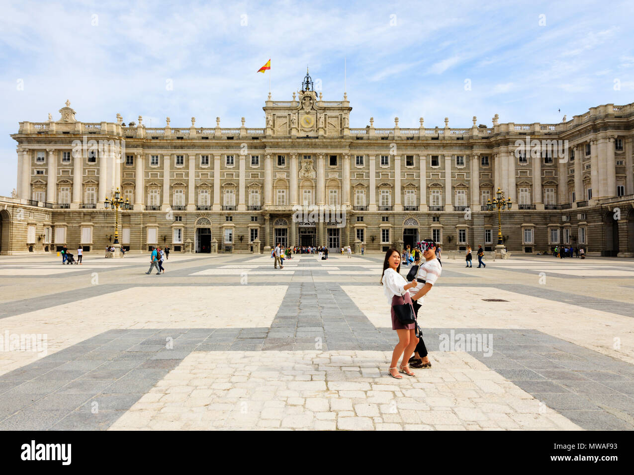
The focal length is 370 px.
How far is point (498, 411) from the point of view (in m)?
3.49

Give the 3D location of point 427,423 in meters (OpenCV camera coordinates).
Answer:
(0.98, 1.65, 3.24)

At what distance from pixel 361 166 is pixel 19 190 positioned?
46.2 m

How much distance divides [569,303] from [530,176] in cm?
4613

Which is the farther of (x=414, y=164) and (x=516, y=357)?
(x=414, y=164)

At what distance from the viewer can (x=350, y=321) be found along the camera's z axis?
754cm

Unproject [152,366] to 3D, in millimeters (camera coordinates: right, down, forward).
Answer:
(-2150, 1692, 4787)

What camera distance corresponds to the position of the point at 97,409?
352cm

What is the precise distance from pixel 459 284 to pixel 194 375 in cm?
1173

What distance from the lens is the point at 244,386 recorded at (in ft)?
13.5

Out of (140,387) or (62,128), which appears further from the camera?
(62,128)

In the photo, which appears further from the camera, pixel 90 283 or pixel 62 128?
pixel 62 128

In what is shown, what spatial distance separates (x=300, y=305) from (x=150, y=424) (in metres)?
6.10

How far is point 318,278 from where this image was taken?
1579 centimetres

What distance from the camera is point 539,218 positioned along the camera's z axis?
4819 centimetres

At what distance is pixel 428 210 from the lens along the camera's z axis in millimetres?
50560

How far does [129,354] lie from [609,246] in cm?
4848

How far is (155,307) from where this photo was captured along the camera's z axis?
8.99m

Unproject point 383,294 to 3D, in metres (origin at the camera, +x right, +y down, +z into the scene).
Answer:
(1.99, 1.71, 10.96)

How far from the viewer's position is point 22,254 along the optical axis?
42748mm
